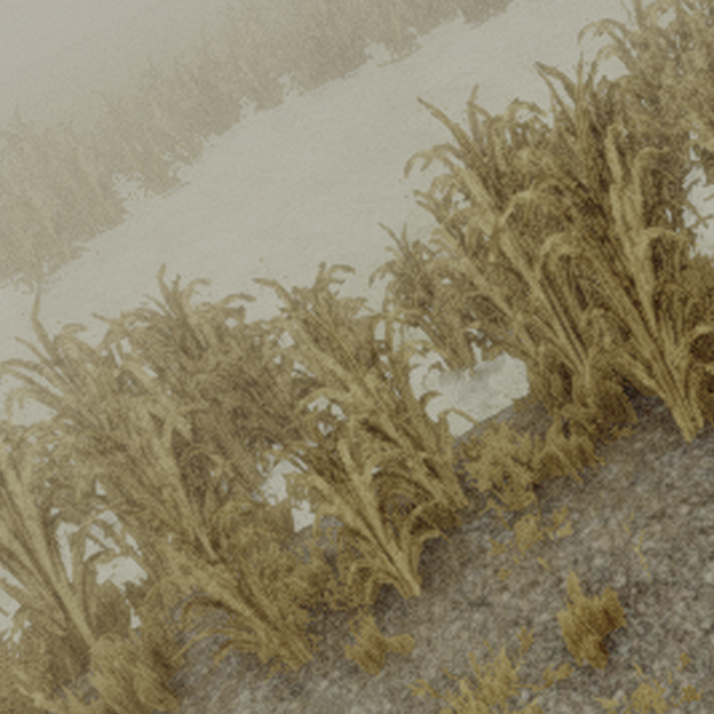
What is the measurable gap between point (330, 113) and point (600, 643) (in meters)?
14.6

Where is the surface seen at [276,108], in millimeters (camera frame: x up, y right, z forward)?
(5023, -1506, 17283)

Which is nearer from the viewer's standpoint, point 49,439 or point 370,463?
point 370,463

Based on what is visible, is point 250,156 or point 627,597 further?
point 250,156

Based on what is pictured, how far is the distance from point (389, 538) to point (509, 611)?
69 centimetres

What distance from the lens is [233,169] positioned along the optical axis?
651 inches

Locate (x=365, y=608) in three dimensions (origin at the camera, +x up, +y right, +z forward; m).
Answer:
(-1.28, 0.09, 4.71)

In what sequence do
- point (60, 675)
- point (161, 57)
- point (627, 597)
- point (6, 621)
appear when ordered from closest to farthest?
point (627, 597) → point (60, 675) → point (6, 621) → point (161, 57)

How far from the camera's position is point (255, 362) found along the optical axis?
238 inches

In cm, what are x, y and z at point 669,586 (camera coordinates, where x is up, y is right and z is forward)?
(-105, 145, 389)

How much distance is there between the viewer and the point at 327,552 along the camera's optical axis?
5.40 meters

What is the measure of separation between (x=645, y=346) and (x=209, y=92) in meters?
14.2

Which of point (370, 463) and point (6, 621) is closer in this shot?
point (370, 463)

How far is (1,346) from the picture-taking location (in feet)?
46.1

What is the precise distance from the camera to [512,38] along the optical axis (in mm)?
15287

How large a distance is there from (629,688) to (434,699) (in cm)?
94

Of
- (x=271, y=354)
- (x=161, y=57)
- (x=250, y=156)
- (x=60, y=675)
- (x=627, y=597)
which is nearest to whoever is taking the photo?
(x=627, y=597)

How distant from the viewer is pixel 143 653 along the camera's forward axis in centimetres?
513

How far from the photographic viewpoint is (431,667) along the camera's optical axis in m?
4.31

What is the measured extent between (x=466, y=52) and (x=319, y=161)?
12.6 ft

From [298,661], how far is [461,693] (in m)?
1.01

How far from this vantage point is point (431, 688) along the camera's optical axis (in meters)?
4.11

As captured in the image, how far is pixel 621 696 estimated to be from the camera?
11.9ft
